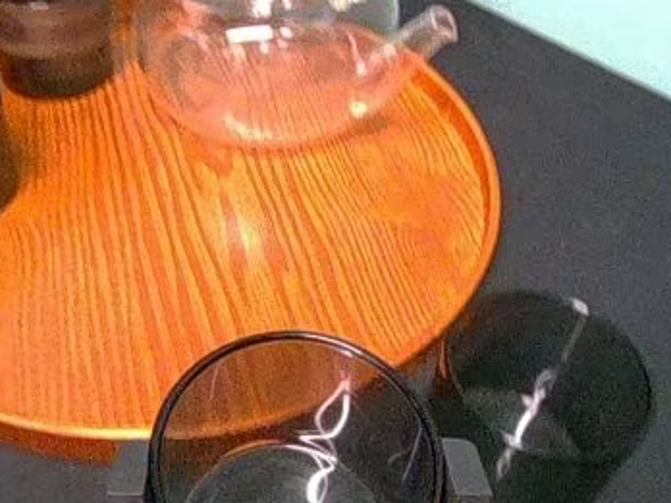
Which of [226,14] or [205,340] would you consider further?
[226,14]

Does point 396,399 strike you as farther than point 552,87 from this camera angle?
No

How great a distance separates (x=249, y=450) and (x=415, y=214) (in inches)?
7.38

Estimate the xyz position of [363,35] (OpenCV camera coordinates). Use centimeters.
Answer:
(1.3, -10.5, 36.9)

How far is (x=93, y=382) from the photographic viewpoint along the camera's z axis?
0.935 feet

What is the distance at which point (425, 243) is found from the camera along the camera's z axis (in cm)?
35.6

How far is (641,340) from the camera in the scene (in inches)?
13.11

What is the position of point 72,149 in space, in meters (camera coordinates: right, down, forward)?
(-0.137, -0.053, 0.385)

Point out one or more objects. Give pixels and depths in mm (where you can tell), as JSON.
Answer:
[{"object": "glass", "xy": [297, 469]}, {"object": "tray", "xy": [151, 288], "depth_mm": 322}]

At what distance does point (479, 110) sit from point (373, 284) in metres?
0.16

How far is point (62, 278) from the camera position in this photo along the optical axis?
0.32 meters

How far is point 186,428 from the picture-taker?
186 mm

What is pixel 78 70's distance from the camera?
0.40 meters

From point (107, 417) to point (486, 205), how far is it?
20.4 cm

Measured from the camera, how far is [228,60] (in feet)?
1.19

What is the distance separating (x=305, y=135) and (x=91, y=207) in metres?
0.11

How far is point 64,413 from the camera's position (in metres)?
0.27

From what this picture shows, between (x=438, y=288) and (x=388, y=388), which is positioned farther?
(x=438, y=288)
